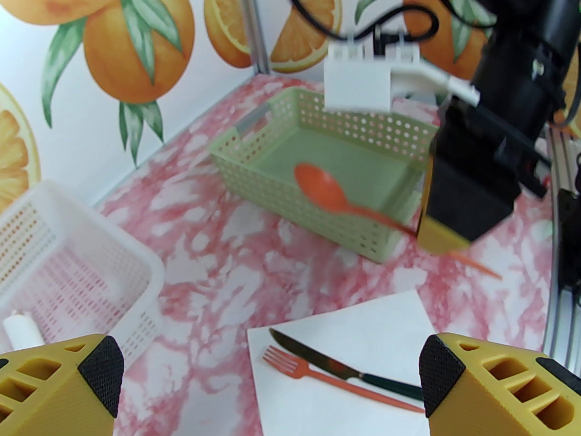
From the camera's perspective, does the hand sit right or left of the napkin located at [309, 422]?
left
Quick one: left or right to back the gripper off from the fork located at [329, 379]?
left
If we drive the gripper forward 6 cm, do the fingertips stop short of the point where they'd be even with the fork located at [329, 379]?
yes
